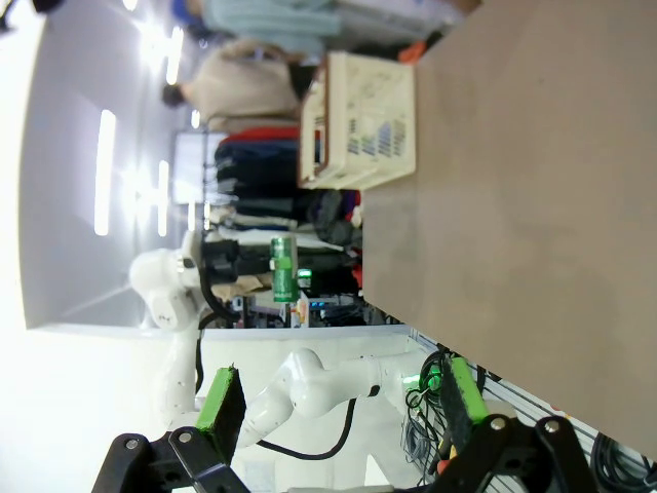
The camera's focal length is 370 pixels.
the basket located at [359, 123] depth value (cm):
72.8
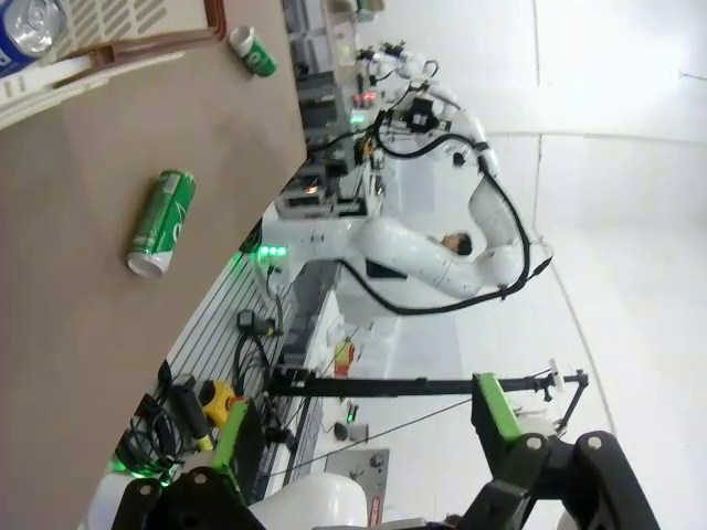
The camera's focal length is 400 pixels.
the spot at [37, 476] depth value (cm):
25.5
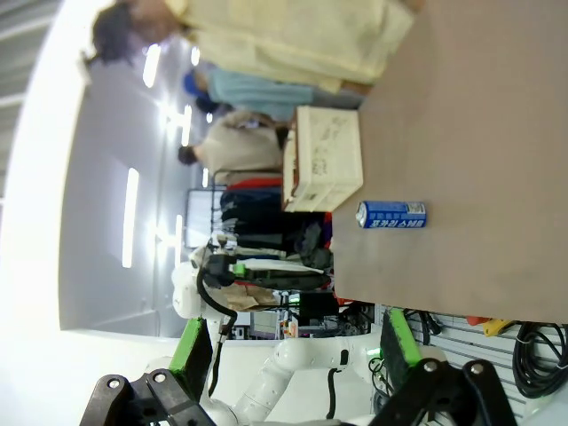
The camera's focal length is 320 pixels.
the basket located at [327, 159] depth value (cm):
91.4
